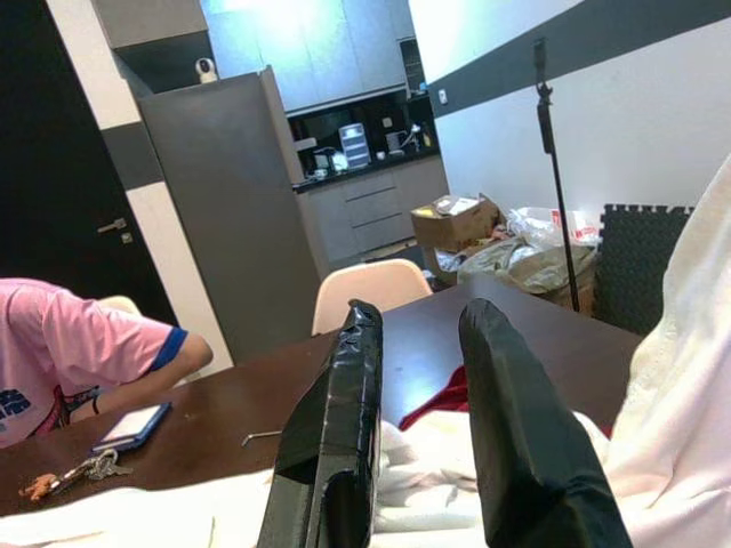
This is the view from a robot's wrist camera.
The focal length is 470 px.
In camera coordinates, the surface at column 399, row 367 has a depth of 549mm.
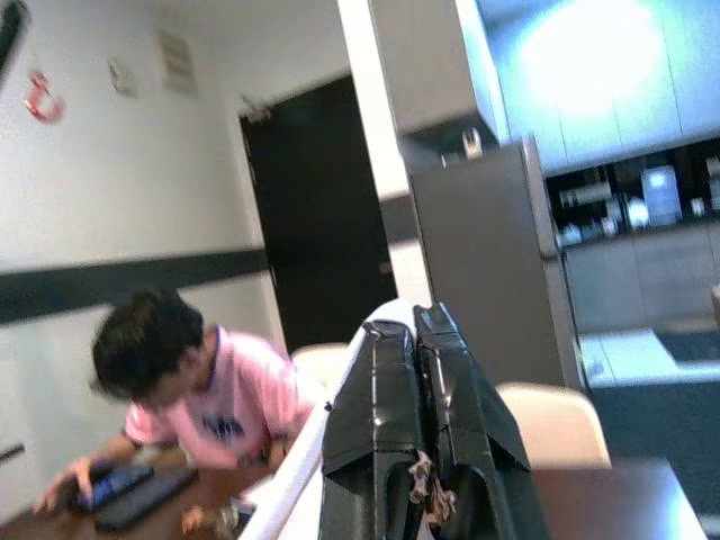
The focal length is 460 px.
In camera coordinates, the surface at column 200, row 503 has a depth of 719mm.
